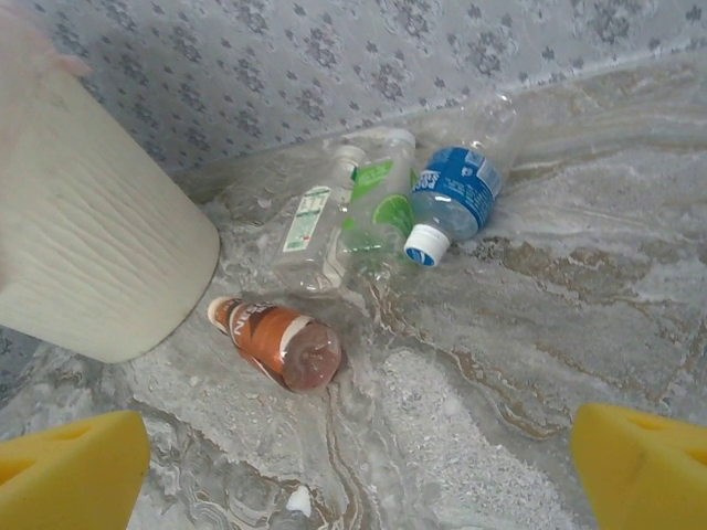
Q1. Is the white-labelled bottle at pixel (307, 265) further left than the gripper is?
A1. Yes.

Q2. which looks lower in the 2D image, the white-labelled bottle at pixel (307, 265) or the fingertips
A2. The fingertips.

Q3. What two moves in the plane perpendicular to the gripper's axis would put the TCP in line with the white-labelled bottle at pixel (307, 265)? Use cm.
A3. Left 4.0 centimeters; down 8.4 centimeters.

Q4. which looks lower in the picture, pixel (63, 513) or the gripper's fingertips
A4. Pixel (63, 513).

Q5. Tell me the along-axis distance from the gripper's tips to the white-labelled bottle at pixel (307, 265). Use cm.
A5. 26.1 centimeters.

